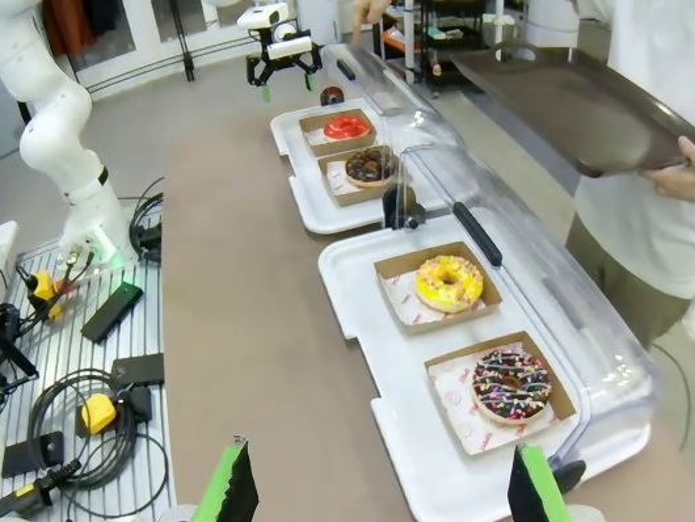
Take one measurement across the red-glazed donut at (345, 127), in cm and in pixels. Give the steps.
True size ≈ 9.3 cm
Edge pixels: (325, 127), (370, 127)
Apparent size = 370 - 325 = 45 px
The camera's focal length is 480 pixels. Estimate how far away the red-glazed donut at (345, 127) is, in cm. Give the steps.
Depth = focal length * true size / apparent size = 480 * 9.3 / 45 = 99.2 cm
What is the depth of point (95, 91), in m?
3.428
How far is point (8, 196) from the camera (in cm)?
273.5
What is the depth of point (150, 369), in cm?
79.3
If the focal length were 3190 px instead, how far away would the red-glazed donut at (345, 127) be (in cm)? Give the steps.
Depth = focal length * true size / apparent size = 3190 * 9.3 / 45 = 659.3 cm
